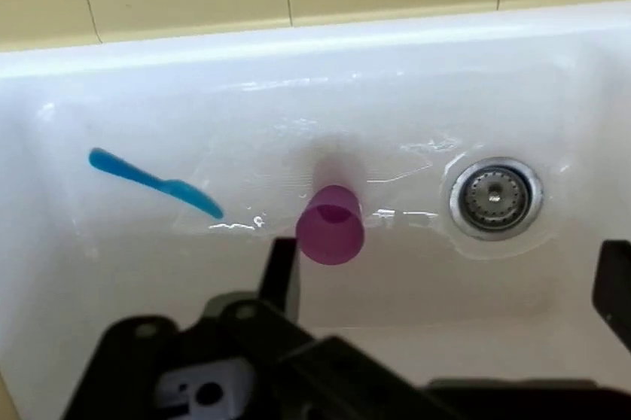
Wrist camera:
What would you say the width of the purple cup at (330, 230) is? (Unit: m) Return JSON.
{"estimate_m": 0.08}
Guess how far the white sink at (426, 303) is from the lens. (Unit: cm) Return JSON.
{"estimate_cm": 74}
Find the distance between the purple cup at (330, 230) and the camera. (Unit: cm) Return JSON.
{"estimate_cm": 66}
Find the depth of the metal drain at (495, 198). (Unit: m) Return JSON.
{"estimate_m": 0.68}
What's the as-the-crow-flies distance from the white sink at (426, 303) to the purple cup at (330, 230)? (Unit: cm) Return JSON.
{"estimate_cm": 19}
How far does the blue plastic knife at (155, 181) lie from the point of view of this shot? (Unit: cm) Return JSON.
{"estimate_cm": 68}
